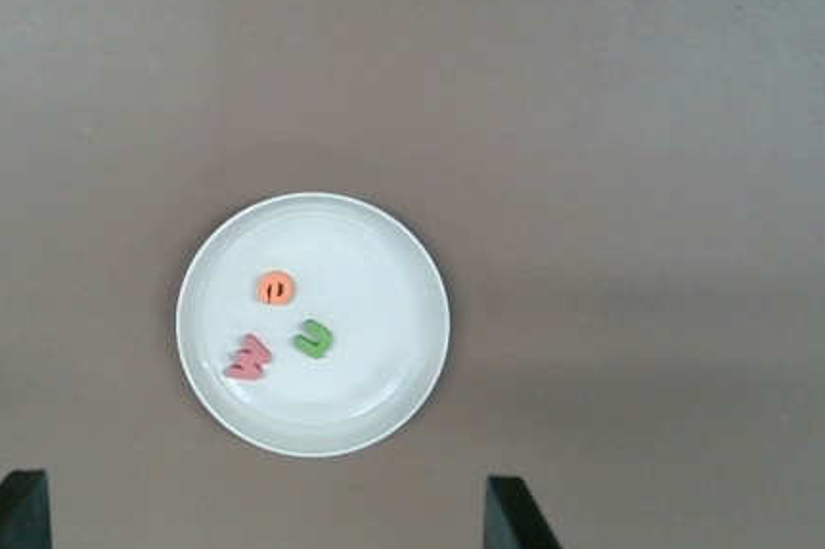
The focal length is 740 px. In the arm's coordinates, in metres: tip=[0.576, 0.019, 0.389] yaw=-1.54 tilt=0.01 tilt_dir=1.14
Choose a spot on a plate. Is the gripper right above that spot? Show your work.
Plate: pixel (311, 282)
Where the gripper would land: (306, 245)
Offset right in the picture ≈ 0.003 m
Offset up in the picture ≈ -0.028 m
Picture right, in the arm's axes = (cos(yaw), sin(yaw)) = (cos(-1.54), sin(-1.54)) = (0.031, -1.000)
Picture up, in the arm's axes = (-sin(yaw), cos(yaw)) = (1.000, 0.031)
Move = offset right × picture right + offset up × picture up = 0.003 × (0.031, -1.000) + (-0.028) × (1.000, 0.031) = (-0.028, -0.004) m
Goal = tip + move = (0.576, 0.019) + (-0.028, -0.004) = (0.548, 0.015) m
Length of the move = √((-0.028)² + (-0.004)²) = 0.028 m
Lined up (within 0.02 m)? 0.028 ≥ 0.02, so no
